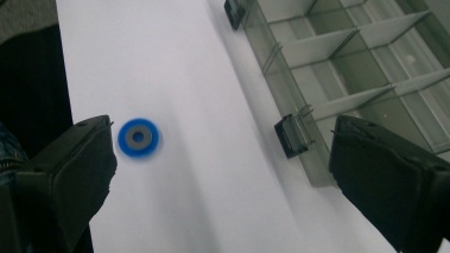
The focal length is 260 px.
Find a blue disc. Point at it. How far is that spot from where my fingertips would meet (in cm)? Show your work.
Where the fingertips would meet: pixel (218, 125), depth ≈ 11.2 cm
Blue disc: pixel (138, 136), depth ≈ 18.5 cm
Forward = object depth − fingertip depth = 18.5 − 11.2 = 7.3 cm
Right of the fingertips ≈ -5.1 cm
Down from the fingertips ≈ 1.2 cm
Total distance = √(forward² + right² + down²) = √(7.3² + (-5.1)² + 1.2²) = 9.0 cm
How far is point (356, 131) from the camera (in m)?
0.08
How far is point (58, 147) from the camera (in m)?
0.07
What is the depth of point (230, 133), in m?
0.20
